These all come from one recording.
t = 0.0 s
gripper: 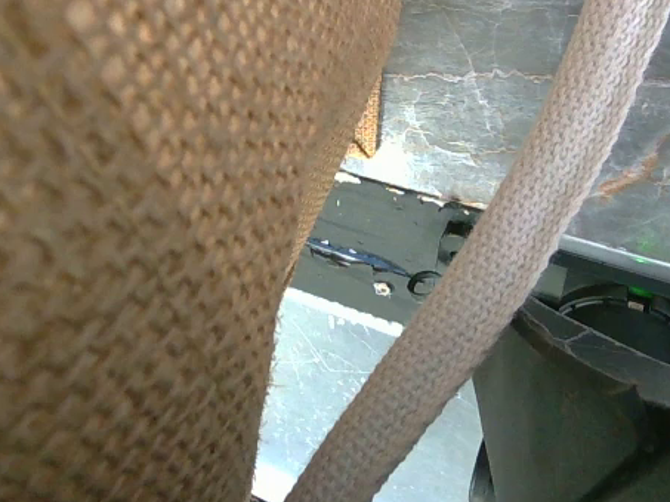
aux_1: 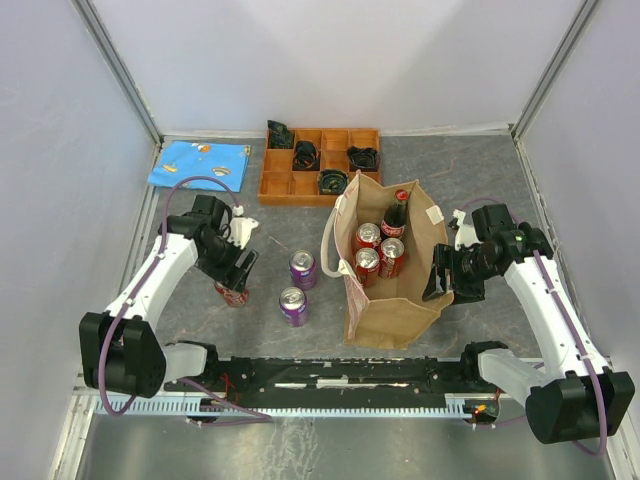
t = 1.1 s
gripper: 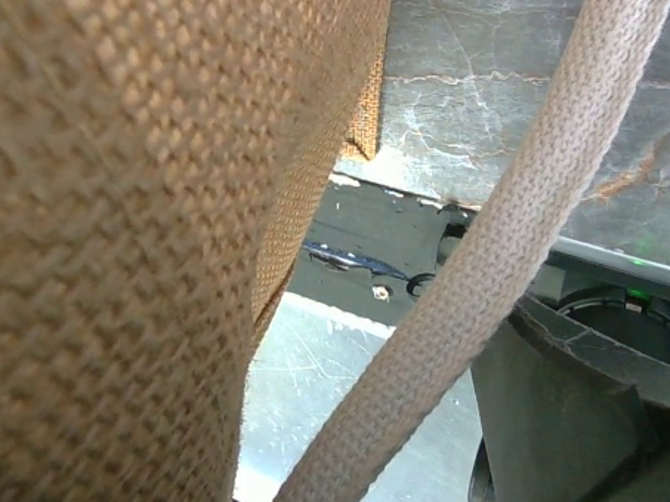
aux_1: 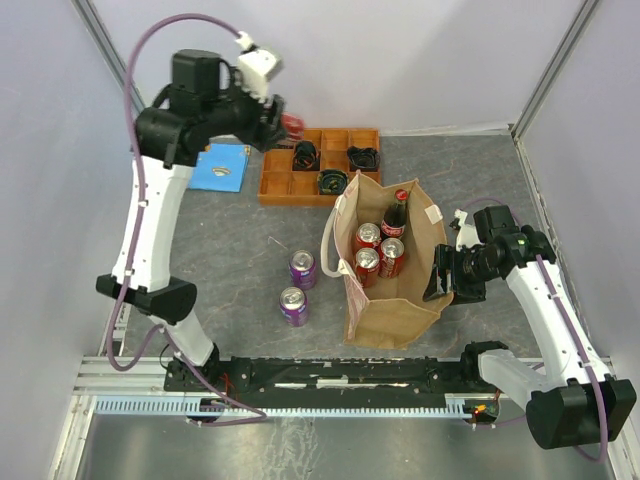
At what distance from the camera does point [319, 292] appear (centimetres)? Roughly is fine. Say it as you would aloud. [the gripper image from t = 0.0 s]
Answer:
forty centimetres
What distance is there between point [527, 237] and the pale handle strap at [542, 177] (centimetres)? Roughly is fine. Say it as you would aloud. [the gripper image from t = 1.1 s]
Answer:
one centimetre
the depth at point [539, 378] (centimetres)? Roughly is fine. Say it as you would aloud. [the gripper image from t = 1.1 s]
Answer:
nine centimetres
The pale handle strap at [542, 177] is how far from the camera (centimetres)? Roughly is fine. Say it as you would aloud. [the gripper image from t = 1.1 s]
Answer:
ten centimetres
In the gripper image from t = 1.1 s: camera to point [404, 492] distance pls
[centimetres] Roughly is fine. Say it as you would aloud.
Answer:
fifty-four centimetres
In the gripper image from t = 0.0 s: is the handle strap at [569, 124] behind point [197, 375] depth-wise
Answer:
yes
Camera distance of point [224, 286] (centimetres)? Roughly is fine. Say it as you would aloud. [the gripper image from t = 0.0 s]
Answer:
seven centimetres
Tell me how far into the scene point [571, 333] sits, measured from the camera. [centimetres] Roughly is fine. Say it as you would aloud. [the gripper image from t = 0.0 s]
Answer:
ten centimetres
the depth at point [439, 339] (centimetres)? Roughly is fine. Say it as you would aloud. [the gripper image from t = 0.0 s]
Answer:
ten centimetres
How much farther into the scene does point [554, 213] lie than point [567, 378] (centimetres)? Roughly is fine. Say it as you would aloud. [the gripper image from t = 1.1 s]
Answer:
two centimetres
